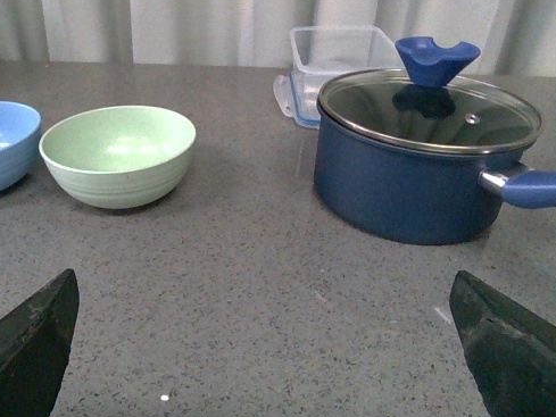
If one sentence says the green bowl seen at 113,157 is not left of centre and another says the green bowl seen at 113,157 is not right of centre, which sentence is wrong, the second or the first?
the first
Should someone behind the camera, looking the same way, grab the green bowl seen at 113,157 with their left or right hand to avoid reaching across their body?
left
